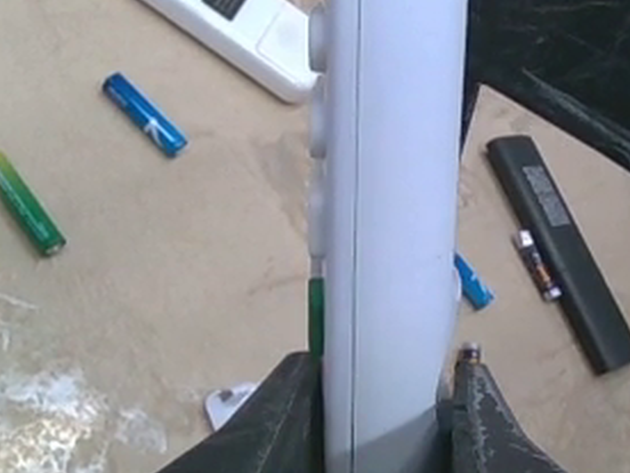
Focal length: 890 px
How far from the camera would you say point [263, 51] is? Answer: 444 millimeters
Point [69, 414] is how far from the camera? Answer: 322 millimeters
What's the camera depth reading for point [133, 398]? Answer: 337 millimeters
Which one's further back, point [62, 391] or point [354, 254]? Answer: Point [62, 391]
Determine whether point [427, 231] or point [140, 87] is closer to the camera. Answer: Point [427, 231]
